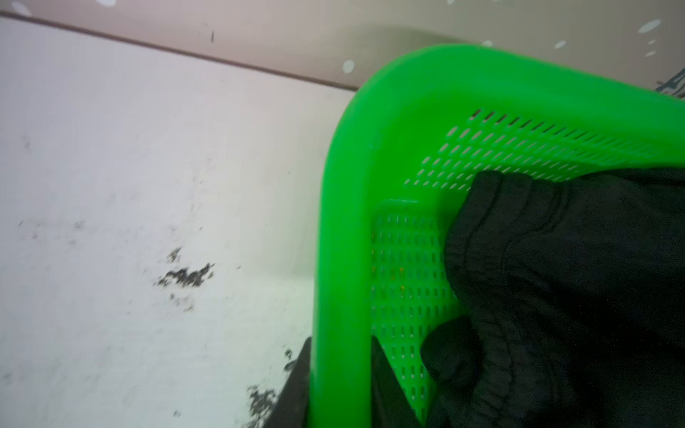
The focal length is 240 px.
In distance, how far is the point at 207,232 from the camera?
150 mm

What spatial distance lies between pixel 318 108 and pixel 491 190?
13.2 centimetres

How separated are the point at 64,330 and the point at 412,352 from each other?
0.633 ft

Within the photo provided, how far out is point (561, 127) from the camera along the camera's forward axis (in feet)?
0.355

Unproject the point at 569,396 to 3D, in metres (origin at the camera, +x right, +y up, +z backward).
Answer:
(0.125, -0.096, -0.131)

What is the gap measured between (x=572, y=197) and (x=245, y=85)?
0.752 ft

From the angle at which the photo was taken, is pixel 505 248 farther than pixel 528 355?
Yes

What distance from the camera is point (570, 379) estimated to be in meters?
0.135

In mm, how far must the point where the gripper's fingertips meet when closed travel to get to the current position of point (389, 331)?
65

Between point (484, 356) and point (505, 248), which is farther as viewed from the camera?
point (505, 248)

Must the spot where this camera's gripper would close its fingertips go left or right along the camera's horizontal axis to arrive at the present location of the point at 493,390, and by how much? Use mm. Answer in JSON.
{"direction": "right", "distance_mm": 82}

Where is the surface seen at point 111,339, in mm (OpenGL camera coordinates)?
(-124, -66, -130)

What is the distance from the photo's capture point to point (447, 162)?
139 millimetres

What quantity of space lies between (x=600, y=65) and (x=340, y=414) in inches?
10.94

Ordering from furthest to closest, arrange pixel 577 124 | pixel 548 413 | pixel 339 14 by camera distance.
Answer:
1. pixel 339 14
2. pixel 548 413
3. pixel 577 124

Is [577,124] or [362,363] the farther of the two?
[577,124]

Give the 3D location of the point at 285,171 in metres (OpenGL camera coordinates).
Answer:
(-0.039, 0.025, -0.169)

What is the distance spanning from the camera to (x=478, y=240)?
159 mm

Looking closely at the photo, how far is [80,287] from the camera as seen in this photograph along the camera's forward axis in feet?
0.429

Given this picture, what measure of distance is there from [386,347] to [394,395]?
0.283ft

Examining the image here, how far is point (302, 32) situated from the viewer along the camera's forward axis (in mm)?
169

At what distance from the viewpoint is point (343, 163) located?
7.6cm

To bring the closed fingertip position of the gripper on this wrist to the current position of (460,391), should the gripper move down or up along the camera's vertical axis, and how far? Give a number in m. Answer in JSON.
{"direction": "down", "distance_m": 0.046}

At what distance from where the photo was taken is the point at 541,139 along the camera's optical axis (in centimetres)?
11.8

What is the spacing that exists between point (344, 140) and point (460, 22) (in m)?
0.147

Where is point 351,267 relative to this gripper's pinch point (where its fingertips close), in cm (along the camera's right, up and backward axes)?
(0.4, 3.4, 2.3)

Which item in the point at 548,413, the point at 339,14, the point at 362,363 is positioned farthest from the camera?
the point at 339,14
